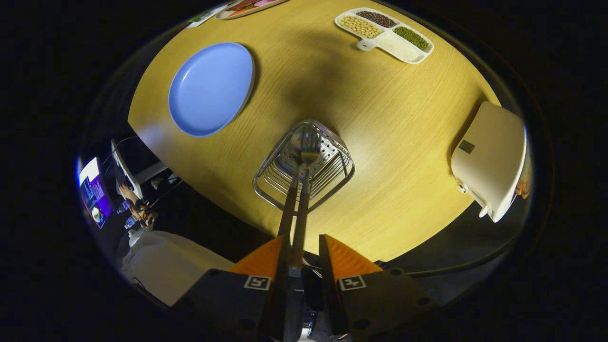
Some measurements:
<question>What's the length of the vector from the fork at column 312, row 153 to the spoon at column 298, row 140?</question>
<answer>33 millimetres.</answer>
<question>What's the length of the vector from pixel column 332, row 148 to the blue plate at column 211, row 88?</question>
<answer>245 millimetres.</answer>
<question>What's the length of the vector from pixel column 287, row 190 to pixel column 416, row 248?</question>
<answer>413 millimetres.</answer>
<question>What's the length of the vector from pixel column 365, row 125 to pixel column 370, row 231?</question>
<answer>247 millimetres.</answer>
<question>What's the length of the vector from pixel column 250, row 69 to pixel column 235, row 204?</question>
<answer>307 millimetres.</answer>
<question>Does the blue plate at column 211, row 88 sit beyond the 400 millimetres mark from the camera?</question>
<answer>No.</answer>
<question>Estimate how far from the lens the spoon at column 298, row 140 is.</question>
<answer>228 millimetres.</answer>
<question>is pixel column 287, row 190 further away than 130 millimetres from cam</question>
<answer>Yes.</answer>
